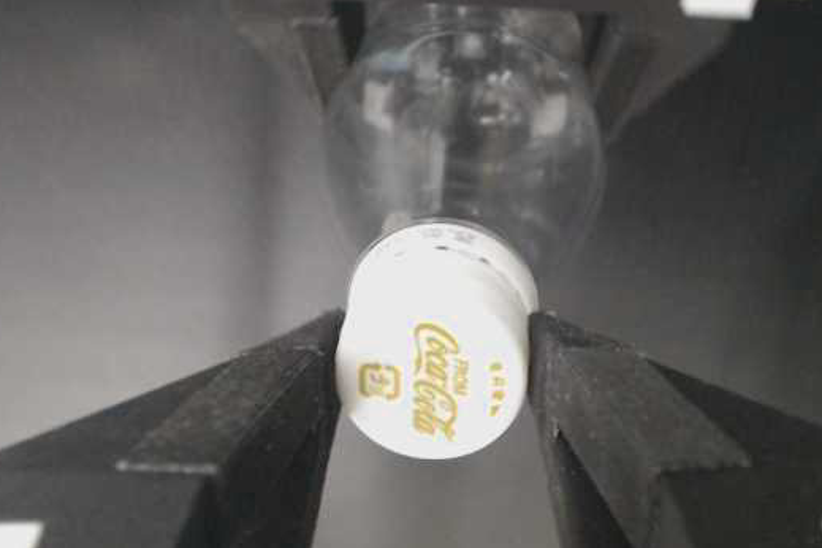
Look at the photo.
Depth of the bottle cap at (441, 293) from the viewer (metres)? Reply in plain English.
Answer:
0.172 m from the camera.
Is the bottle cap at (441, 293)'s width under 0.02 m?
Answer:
no
